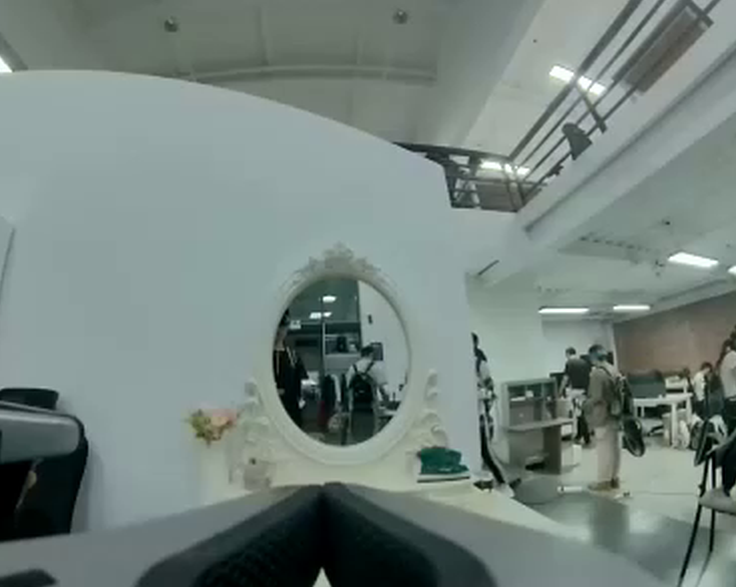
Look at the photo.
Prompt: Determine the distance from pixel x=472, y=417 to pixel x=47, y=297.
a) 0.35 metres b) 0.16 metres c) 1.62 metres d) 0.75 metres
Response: c)

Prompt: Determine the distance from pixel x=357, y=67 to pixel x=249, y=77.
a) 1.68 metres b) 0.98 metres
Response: a)

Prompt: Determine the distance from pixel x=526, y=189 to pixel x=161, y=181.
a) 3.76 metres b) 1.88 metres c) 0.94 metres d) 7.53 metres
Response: a)

